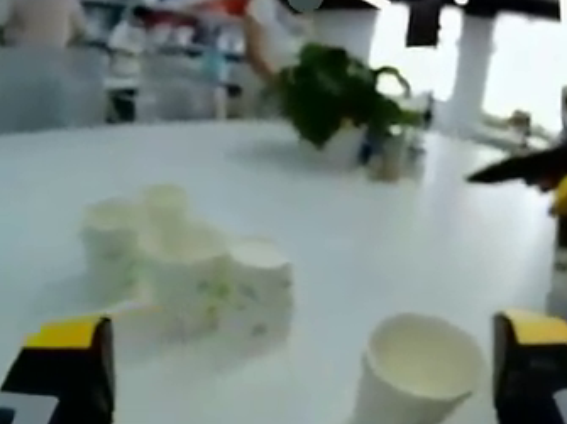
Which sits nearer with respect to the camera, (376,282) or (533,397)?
(533,397)

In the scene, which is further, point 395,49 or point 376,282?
point 395,49

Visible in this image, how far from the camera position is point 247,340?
0.29m

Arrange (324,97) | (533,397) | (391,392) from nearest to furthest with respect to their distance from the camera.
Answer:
(533,397)
(391,392)
(324,97)

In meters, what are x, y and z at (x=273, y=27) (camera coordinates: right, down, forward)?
(-0.051, -0.855, 1.525)

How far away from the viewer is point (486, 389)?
253 mm

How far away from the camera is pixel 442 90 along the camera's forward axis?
506.7 centimetres

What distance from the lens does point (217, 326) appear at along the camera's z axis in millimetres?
312

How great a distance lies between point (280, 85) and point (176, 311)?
722 mm

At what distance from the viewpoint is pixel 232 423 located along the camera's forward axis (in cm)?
22.1

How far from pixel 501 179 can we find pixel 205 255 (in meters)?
0.32

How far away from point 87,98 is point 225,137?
1.602 ft

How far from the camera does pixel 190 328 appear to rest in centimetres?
29.8

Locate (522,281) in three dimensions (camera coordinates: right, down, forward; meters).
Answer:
(0.340, 0.111, 0.431)

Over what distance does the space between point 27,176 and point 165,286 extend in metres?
0.51

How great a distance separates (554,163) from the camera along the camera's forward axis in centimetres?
30.0

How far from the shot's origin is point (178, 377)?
252 mm

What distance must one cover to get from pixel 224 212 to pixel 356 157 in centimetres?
46.7

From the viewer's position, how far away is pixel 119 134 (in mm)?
976

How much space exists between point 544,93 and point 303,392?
5.53m

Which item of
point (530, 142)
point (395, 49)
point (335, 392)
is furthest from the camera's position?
point (395, 49)

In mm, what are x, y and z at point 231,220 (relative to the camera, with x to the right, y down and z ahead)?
(-78, 13, 536)

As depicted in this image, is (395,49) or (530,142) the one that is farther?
(395,49)
